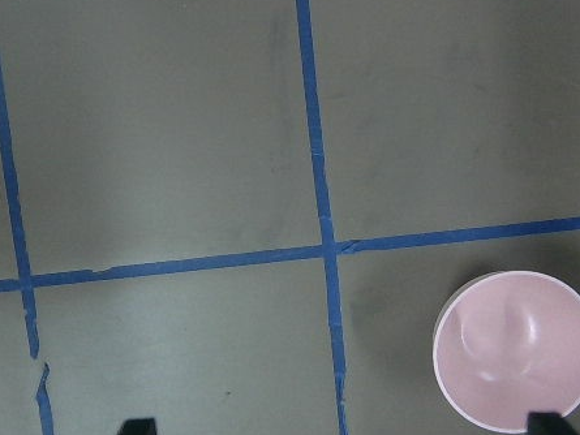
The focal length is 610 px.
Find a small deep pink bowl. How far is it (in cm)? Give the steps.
Pixel: (518, 336)
Edges: (516, 271), (516, 433)
Apparent size = 433 - 271 = 162 px
Actual size ≈ 11.8 cm
Distance = focal length * actual size / apparent size = 610 * 11.8 / 162 = 44.4 cm
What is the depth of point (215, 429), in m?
0.495
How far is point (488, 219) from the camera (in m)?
0.475
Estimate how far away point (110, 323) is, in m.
0.486
